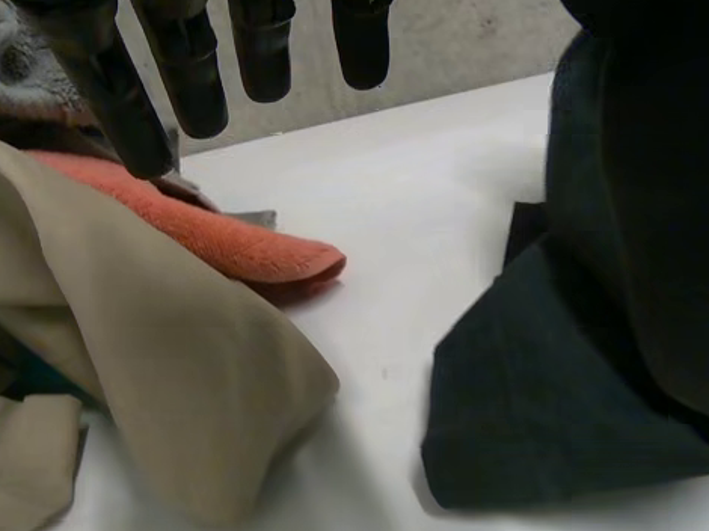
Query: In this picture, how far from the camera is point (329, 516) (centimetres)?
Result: 19.2
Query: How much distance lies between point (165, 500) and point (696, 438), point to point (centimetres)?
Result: 16.4
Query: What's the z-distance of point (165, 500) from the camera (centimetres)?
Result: 18.9
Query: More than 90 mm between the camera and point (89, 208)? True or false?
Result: true
